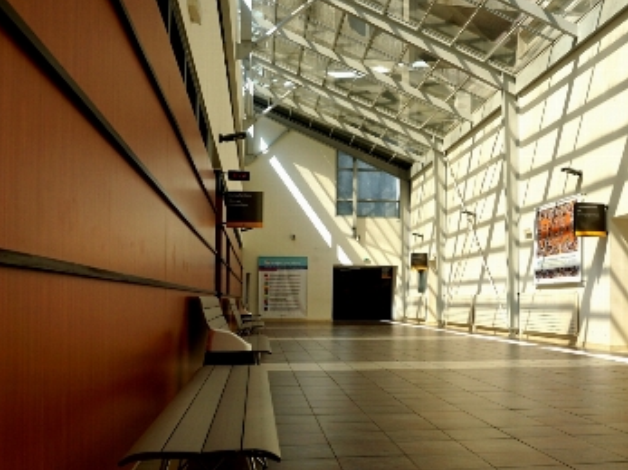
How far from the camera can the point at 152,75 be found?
4.09m

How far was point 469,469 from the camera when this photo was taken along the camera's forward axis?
11.2ft

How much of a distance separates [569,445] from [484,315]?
13.5 meters

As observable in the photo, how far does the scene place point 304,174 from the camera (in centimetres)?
2641

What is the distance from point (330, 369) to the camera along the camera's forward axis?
8276 millimetres

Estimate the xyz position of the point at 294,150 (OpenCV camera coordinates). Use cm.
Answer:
(-64, -292, 2648)

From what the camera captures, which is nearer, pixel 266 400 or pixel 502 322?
pixel 266 400

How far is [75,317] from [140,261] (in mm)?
1338

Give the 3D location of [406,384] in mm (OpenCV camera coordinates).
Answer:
(874, 1415, 6917)

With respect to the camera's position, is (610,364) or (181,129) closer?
(181,129)

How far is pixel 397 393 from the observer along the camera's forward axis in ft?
20.5

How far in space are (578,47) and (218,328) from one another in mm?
8640

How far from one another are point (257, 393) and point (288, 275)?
73.9ft

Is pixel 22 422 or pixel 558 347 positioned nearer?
pixel 22 422

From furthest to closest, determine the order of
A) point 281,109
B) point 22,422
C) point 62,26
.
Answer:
point 281,109 > point 62,26 > point 22,422

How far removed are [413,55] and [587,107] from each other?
547 centimetres

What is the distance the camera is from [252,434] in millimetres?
2394

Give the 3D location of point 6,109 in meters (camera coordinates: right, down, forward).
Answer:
(-0.66, -0.27, 1.73)

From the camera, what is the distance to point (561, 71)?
13275 mm

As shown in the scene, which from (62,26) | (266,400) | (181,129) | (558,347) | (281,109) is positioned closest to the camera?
(62,26)

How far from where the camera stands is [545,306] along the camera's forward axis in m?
13.4

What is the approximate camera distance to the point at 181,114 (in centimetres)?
572

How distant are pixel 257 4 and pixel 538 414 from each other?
13919 millimetres
